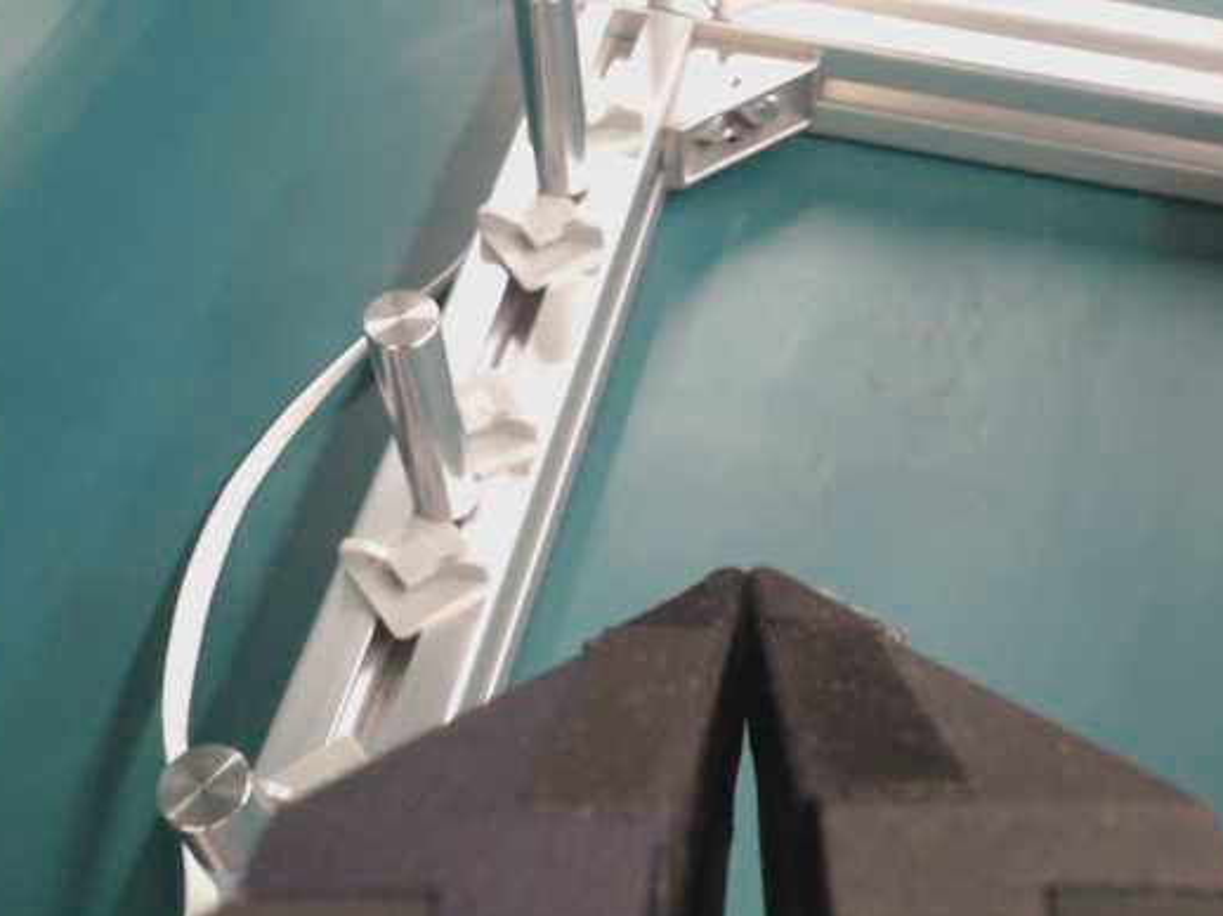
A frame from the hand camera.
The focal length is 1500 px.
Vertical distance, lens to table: 261 mm.
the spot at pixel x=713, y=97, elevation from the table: 26 mm.
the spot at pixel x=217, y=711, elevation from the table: 0 mm.
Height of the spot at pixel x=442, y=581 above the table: 33 mm.
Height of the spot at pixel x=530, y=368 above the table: 30 mm.
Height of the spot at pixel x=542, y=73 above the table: 64 mm.
